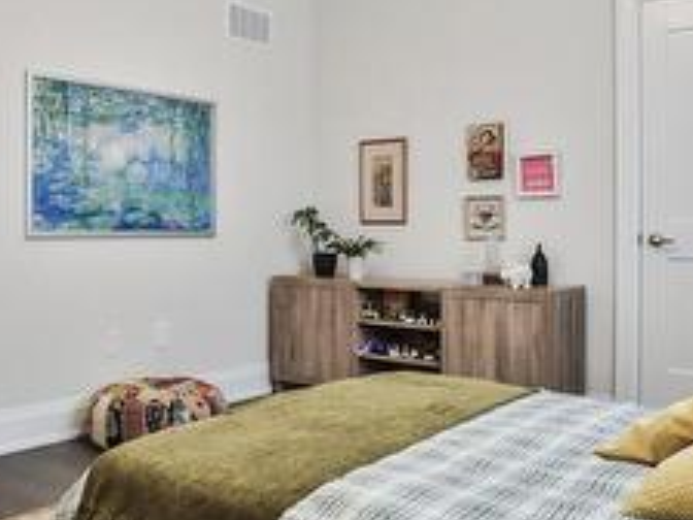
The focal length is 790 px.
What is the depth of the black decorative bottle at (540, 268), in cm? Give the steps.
Opposite edges: (538, 243), (540, 287)
Physical size ≈ 22.3 cm
Size in the image = √((540 - 538)² + (287 - 243)²) = 44 px
Distance from the camera = focal length × physical size / size in the image = 790 × 22.3 / 44 = 400.4 cm
